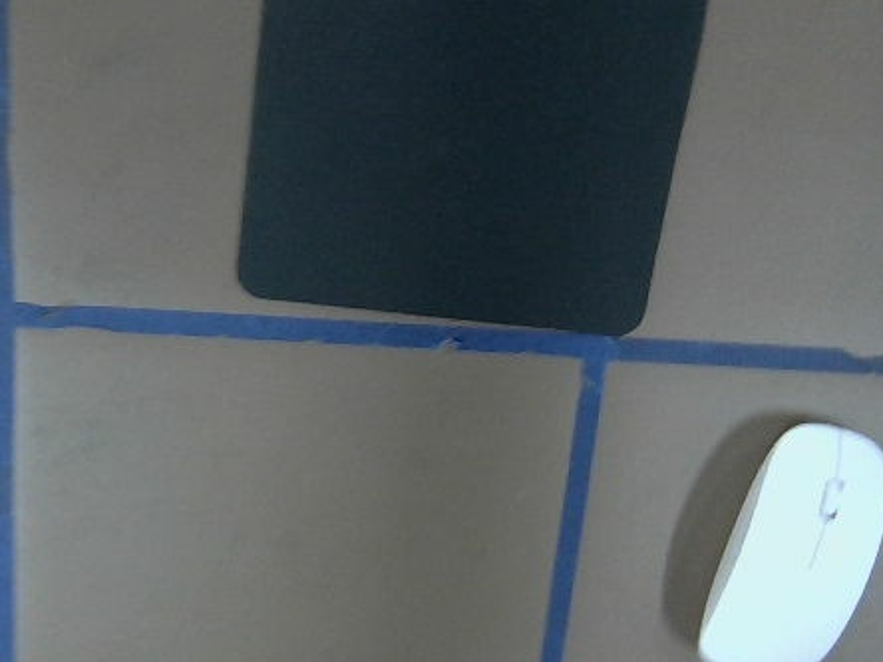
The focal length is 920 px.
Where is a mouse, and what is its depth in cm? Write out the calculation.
Position in the image: (796, 553)
Opposite edges: (732, 530), (867, 584)
Size in pixels = √((867 − 732)² + (584 − 530)²) = 145 px
True size ≈ 5.9 cm
Distance = focal length × true size ÷ size in pixels = 920 × 5.9 ÷ 145 = 37.4 cm
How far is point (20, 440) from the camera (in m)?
0.375
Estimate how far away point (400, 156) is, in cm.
35.1
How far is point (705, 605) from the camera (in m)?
0.406
